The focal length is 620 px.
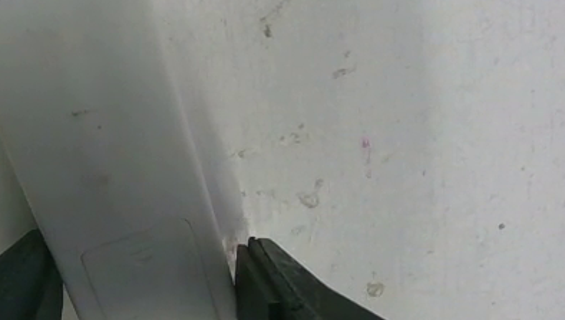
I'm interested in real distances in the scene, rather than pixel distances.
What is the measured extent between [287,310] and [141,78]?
50 mm

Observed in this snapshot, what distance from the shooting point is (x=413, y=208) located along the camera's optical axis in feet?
0.572

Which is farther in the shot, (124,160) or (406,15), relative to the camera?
(406,15)

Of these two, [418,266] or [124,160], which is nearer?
[124,160]

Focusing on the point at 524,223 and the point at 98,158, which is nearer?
the point at 98,158

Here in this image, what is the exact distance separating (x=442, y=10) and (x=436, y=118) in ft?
0.088

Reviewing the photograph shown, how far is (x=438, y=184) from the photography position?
0.570ft

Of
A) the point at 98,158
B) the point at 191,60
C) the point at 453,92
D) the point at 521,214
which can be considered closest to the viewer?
the point at 98,158

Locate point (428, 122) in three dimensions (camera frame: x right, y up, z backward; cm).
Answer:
(3.5, 0.9, -16.5)

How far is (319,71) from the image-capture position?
150 millimetres

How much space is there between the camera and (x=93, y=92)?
0.112 meters

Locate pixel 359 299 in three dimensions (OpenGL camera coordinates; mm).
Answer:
(21, -39, -181)

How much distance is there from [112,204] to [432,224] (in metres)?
0.093

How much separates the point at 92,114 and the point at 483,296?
0.438ft

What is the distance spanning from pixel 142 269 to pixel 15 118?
0.138 feet

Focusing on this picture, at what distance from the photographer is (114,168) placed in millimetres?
119

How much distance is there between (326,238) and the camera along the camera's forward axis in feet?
0.554

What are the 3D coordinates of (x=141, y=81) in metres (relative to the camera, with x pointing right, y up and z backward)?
(-0.027, 0.015, -0.115)

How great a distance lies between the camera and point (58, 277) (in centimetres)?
13.2

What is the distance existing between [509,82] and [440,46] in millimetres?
23

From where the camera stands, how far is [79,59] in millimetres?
109

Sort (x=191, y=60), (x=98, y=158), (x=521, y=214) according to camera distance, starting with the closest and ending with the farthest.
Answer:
(x=98, y=158) → (x=191, y=60) → (x=521, y=214)

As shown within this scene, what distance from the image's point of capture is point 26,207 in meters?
0.137
